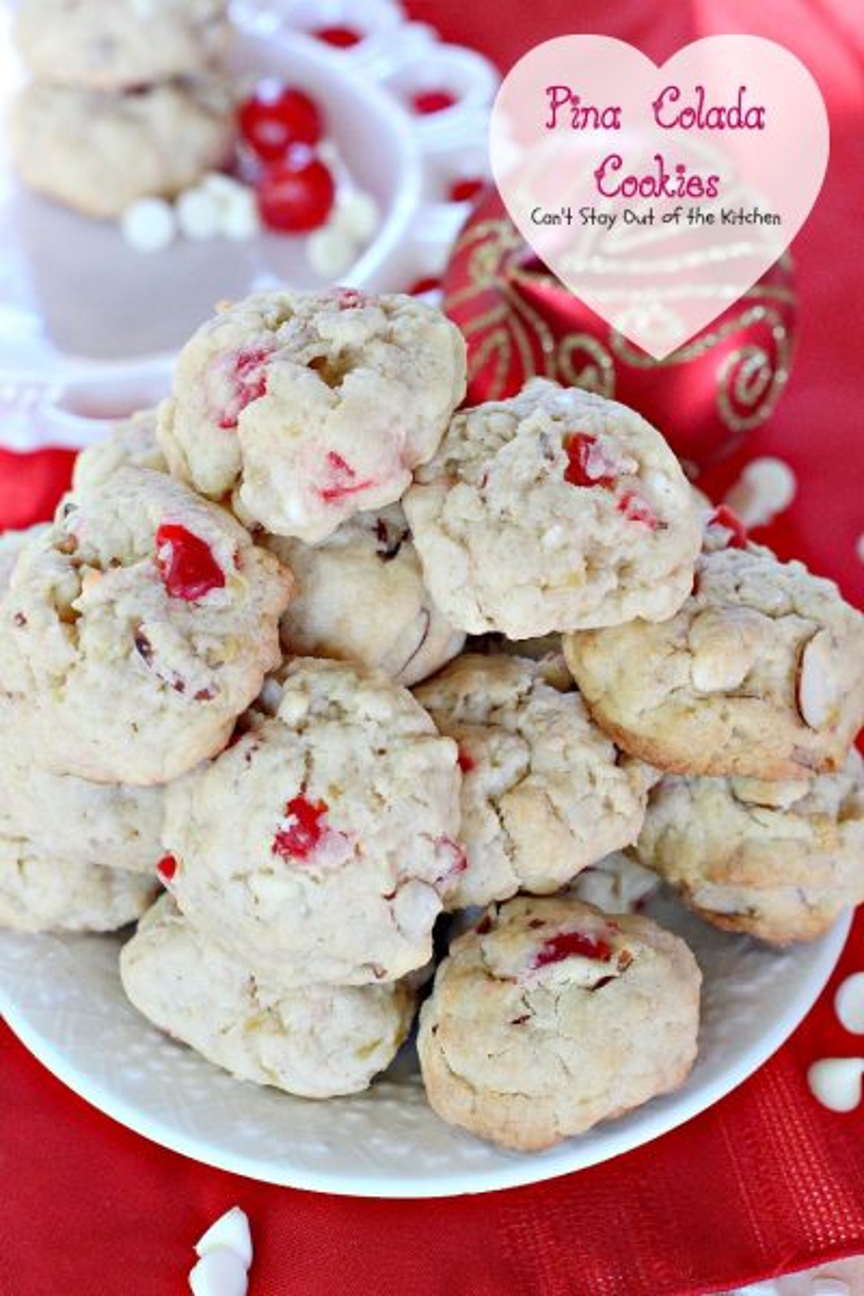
Give me the depth of the red christmas ornament at 601,355. In meters, please.
Answer:
about 0.502 metres
Tell me the distance between the camera and point 342,81. In meters, please.
Answer:
about 0.637 metres
For this photo, is the cookie at 320,832 or point 670,5 closer to the camera?
Answer:
the cookie at 320,832
dist the red christmas ornament at 601,355 to the cookie at 320,832 (meters)?
Answer:
about 0.163 metres
Can you measure point 342,81 to point 586,545 (meters)?
Answer:
about 0.295 metres
